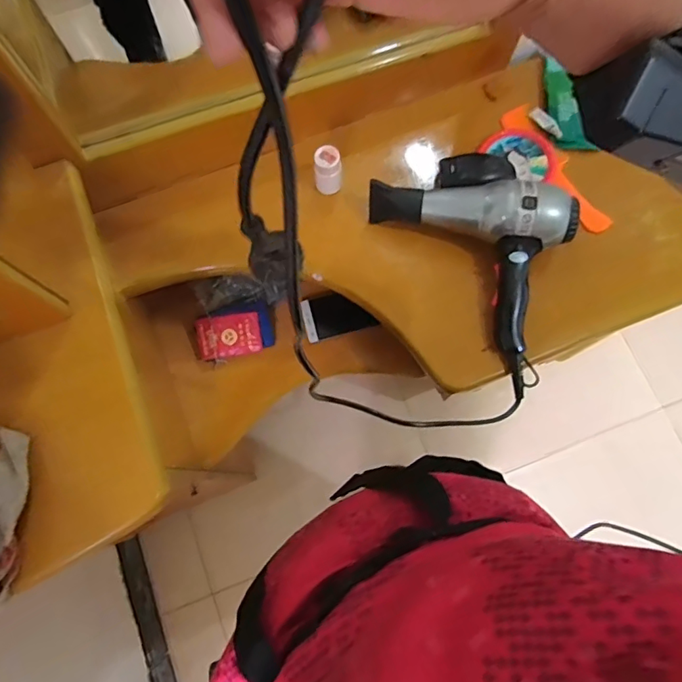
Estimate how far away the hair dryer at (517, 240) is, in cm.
62.8
